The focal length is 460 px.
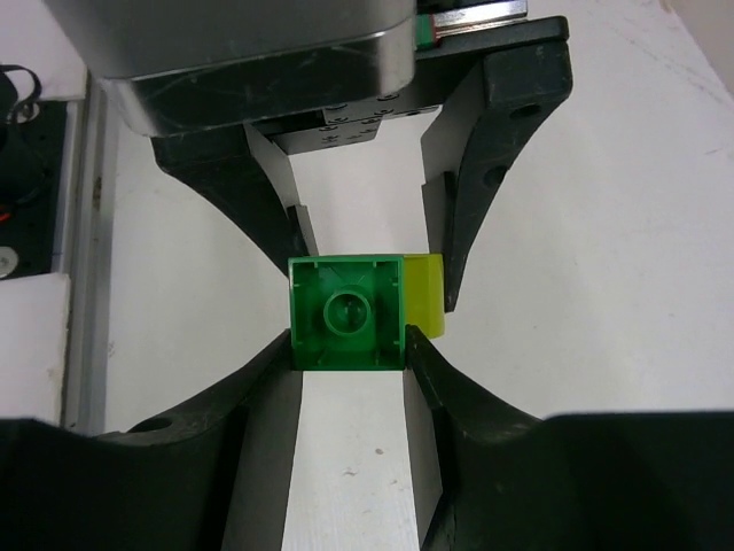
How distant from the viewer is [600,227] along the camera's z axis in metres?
0.445

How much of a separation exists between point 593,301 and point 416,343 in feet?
1.142

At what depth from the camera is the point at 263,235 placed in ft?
0.512

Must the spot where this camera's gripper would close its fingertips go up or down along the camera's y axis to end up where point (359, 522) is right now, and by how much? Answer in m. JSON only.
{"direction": "down", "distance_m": 0.160}

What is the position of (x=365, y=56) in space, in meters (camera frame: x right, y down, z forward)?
(-0.001, -0.031, 0.063)

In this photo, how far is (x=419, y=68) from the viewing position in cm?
11.1

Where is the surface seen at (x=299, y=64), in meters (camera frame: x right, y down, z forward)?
(-0.010, -0.030, 0.063)

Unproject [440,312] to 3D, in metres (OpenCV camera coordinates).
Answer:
(0.027, 0.013, 0.174)

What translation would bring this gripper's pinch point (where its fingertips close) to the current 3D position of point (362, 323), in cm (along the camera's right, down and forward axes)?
(0.3, -0.7, -2.0)

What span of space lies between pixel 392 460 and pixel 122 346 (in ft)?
0.790

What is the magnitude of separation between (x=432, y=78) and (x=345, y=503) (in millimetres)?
311

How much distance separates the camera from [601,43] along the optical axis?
1.817ft

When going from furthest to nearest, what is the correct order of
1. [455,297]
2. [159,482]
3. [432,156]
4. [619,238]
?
1. [619,238]
2. [455,297]
3. [432,156]
4. [159,482]

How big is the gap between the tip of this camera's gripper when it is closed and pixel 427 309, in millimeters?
33

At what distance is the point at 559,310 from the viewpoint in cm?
40.7

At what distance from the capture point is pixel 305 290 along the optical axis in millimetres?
133

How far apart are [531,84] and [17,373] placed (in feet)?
1.391

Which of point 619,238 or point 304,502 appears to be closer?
point 304,502

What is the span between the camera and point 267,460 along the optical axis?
0.304ft

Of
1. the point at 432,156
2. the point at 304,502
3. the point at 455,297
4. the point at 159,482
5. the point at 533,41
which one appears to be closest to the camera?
the point at 159,482

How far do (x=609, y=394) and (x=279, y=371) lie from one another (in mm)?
357

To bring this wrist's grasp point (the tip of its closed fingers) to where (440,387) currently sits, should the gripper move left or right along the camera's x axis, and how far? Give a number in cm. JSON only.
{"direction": "right", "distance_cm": 2.0}

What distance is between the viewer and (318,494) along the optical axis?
1.106 feet

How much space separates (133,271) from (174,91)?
384 millimetres

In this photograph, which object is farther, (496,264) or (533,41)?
(496,264)

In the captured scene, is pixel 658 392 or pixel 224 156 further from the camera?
pixel 658 392

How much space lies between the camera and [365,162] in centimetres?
46.1
